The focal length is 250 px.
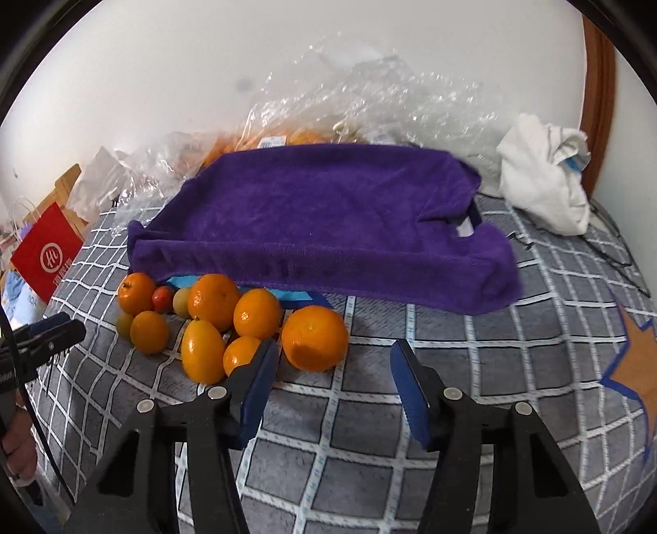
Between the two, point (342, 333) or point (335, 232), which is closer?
point (342, 333)

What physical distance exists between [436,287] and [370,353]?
6.2 cm

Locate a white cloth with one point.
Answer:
(546, 173)

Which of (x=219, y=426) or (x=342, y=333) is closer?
(x=219, y=426)

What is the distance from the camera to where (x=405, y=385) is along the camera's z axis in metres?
0.093

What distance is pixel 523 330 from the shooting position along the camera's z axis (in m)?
0.144

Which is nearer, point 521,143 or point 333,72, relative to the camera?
point 521,143

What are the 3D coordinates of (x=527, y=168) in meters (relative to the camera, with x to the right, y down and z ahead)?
(0.222, -0.128, 0.205)

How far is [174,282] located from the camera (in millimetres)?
206

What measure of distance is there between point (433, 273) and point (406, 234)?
0.226 feet

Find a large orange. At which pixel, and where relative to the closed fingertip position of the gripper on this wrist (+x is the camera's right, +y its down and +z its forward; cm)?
[314,337], offset (-1.1, -0.5, 0.8)

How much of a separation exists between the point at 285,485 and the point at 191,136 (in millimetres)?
524

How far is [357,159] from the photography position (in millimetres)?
297

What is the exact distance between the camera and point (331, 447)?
0.115 metres

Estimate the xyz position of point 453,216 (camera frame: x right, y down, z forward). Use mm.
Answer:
(111, -59, 211)

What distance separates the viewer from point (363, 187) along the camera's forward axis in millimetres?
272

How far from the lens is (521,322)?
149 mm

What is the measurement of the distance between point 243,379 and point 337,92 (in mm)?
435

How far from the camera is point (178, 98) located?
1.227ft
